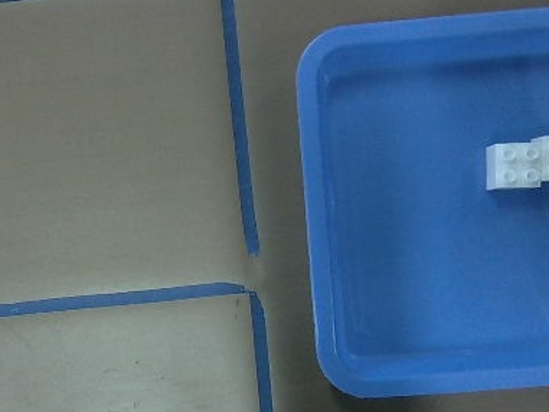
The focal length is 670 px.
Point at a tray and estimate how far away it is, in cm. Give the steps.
Location: (453, 285)
Opposite edges: (481, 15), (509, 386)
Span in the image = √((509 - 481)² + (386 - 15)²) = 372 px
Actual span ≈ 25.9 cm
Depth = focal length · actual span / span in the image = 670 · 25.9 / 372 = 46.6 cm
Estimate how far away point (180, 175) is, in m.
0.510
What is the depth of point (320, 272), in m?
0.473
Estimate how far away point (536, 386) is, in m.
0.504
